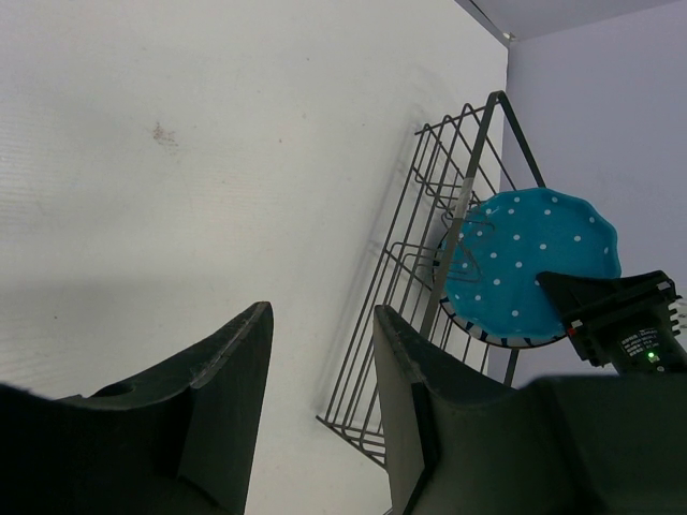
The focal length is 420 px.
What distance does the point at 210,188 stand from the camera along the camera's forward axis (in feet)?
1.056

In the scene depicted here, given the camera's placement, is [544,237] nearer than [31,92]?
No

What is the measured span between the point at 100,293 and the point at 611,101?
2.607ft

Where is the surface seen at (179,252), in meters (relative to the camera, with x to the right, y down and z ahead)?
(-0.117, -0.009, 0.308)

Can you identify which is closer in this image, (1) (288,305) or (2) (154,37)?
(2) (154,37)

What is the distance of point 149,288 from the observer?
11.55 inches

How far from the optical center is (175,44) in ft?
0.953

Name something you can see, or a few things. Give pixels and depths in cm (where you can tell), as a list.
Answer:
- held teal plate (530, 263): 50.0 cm
- rack (430, 279)

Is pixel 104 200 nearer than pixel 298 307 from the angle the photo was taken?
Yes

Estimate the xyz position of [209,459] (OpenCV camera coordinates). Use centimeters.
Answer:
(-2.5, 3.7, 8.0)

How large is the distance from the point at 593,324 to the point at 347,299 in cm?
24.0

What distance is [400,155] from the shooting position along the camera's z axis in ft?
1.659

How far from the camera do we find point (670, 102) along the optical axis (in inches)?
25.19

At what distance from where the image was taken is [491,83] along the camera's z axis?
677mm

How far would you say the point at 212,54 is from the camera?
1.023 feet

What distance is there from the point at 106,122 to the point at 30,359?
5.95 inches

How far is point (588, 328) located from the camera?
393 mm

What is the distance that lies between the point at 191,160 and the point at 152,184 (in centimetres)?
3.5
